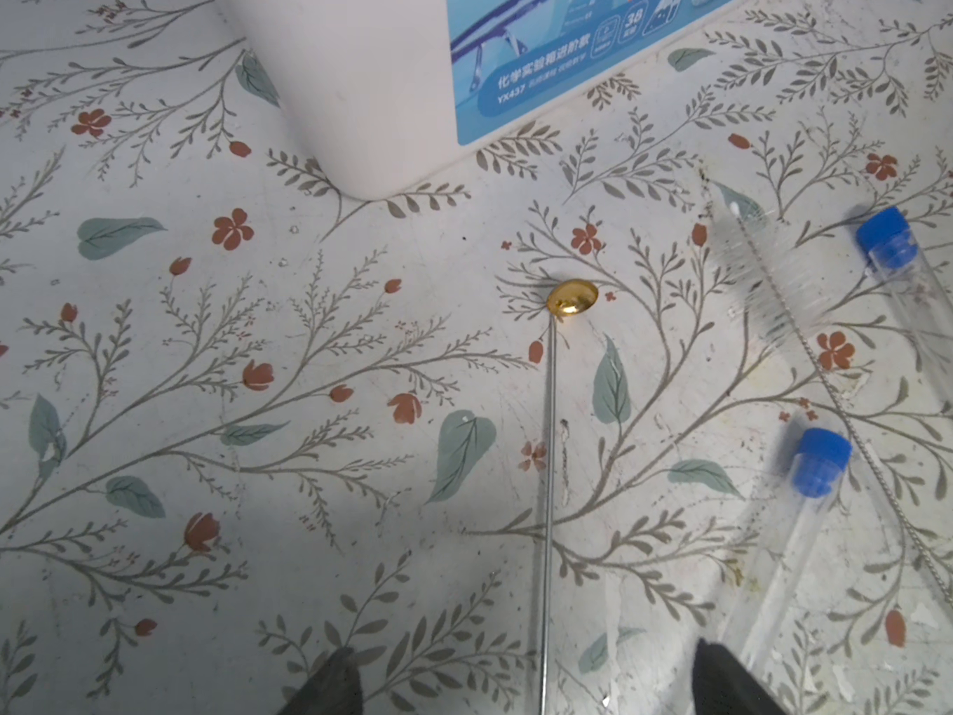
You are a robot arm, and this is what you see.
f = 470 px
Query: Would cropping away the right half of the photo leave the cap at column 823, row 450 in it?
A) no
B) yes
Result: A
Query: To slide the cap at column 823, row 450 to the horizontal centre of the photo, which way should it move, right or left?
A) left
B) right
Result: A
